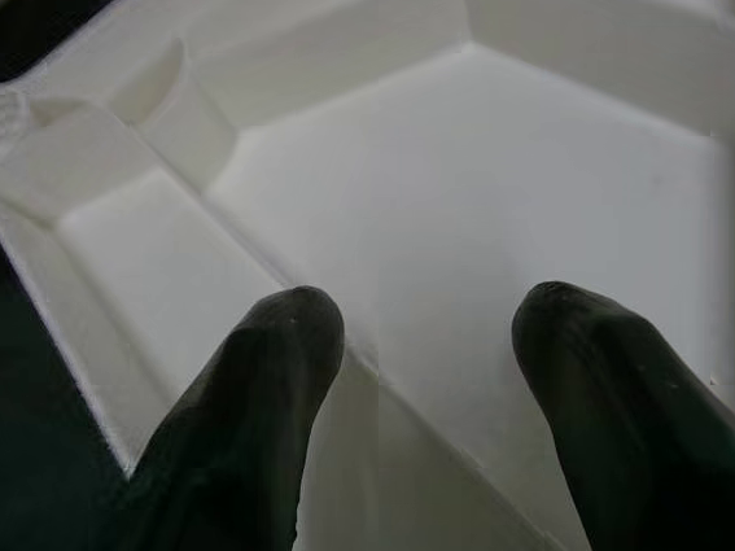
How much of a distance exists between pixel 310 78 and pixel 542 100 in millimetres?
72

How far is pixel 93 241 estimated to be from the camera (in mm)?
164

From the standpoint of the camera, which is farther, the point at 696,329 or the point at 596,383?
the point at 696,329

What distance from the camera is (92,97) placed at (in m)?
0.161

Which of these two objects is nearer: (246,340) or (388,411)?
(246,340)

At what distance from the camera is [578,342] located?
0.074m

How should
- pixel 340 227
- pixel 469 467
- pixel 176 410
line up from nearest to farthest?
1. pixel 176 410
2. pixel 469 467
3. pixel 340 227

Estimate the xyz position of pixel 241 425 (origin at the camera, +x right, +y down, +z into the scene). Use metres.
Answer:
(-0.015, 0.018, 0.063)

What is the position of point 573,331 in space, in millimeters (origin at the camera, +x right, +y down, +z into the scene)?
(30, 8, 76)

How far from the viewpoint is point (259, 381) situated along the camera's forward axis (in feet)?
0.222

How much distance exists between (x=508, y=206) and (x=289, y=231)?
0.060 m

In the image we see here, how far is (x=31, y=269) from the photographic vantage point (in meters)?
0.158

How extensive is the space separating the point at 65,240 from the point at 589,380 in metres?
0.159

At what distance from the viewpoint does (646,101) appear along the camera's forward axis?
0.140 m

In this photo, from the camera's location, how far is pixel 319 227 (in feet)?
0.482

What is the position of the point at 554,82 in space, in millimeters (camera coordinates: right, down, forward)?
(53, -55, 150)

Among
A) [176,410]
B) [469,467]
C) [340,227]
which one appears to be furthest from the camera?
[340,227]

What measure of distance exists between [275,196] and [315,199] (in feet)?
0.045

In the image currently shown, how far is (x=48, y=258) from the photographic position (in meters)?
0.162

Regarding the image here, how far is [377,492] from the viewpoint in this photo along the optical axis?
0.110m

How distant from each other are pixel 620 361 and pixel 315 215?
10.0 centimetres

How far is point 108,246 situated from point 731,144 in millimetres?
173
